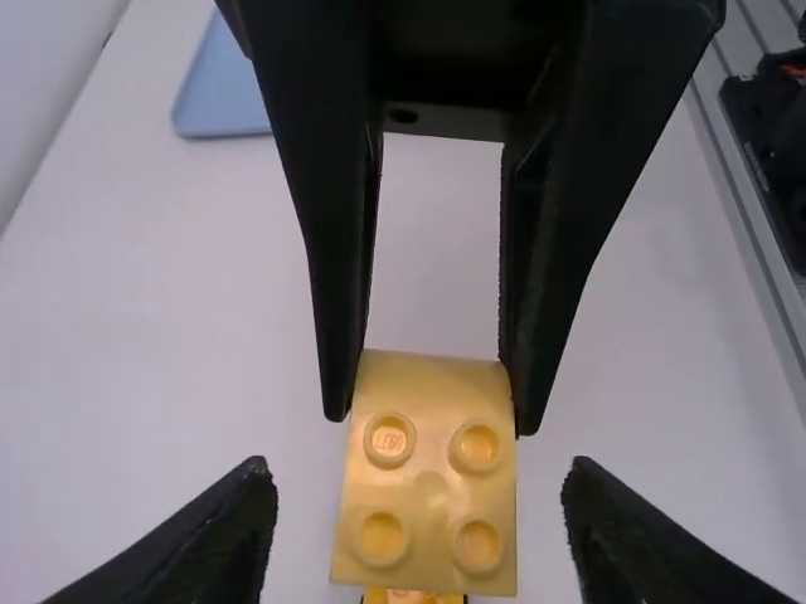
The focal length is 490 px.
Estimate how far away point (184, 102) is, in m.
0.538
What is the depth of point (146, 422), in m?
0.363
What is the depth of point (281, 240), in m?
0.437
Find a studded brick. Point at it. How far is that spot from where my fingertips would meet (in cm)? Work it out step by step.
Where the fingertips would meet: pixel (416, 484), depth ≈ 9.5 cm
Studded brick: pixel (431, 486), depth ≈ 8.6 cm
Ahead = object depth - fingertip depth = 8.6 - 9.5 = -0.9 cm
Right of the fingertips ≈ 0.3 cm
Down from the fingertips ≈ -0.3 cm
Distance = √(ahead² + right² + down²) = √((-0.9)² + 0.3² + (-0.3)²) = 1.0 cm
